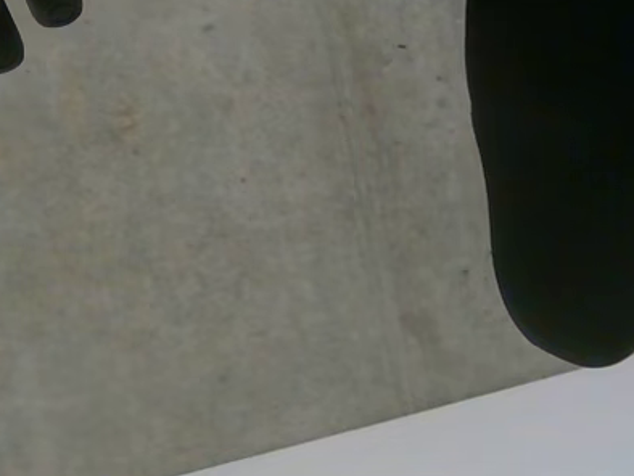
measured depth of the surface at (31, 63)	652 mm
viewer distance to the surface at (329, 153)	726 mm
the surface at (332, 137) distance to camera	725 mm
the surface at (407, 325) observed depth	766 mm
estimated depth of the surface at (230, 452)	737 mm
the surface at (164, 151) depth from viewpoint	689 mm
